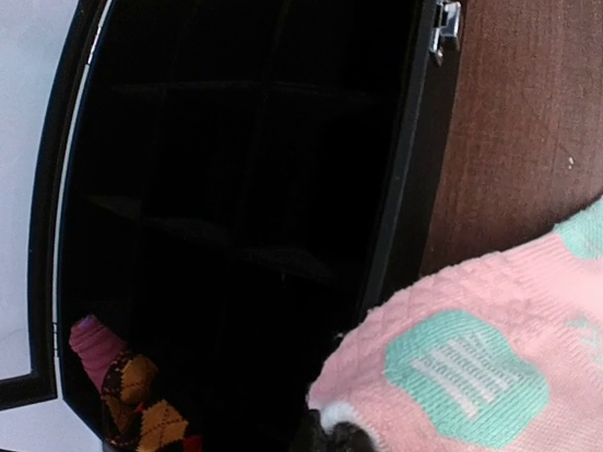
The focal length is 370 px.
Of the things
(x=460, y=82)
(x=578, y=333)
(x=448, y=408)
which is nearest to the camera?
(x=448, y=408)

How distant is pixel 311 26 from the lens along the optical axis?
0.172 meters

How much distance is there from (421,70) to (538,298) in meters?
0.106

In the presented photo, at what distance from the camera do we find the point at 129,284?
240 millimetres

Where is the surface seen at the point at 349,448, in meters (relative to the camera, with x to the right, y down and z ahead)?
(0.010, 0.049, 0.070)

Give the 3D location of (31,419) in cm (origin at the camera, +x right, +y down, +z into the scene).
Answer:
(-31.7, 21.8, 30.7)

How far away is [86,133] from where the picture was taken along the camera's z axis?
0.238 meters

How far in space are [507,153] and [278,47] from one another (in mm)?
133

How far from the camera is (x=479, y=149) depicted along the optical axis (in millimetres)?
177

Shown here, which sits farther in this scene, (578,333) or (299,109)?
(299,109)

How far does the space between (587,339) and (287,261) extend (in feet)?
0.472

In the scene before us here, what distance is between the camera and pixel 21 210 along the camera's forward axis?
0.781ft

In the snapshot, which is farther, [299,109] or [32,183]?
[32,183]

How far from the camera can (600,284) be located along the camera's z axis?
12.9 cm

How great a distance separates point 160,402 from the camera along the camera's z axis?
7.56 inches

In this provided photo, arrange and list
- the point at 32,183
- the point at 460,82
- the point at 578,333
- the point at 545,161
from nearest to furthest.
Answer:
1. the point at 578,333
2. the point at 545,161
3. the point at 460,82
4. the point at 32,183

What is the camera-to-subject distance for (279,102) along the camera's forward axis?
17.9cm

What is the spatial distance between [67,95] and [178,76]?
10.0 cm

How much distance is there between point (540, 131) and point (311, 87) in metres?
0.121

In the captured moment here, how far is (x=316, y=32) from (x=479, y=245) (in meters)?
0.139

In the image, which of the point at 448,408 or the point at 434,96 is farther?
the point at 434,96

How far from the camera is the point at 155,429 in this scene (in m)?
0.192

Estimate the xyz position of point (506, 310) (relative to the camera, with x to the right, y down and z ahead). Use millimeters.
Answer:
(81, 33, 128)
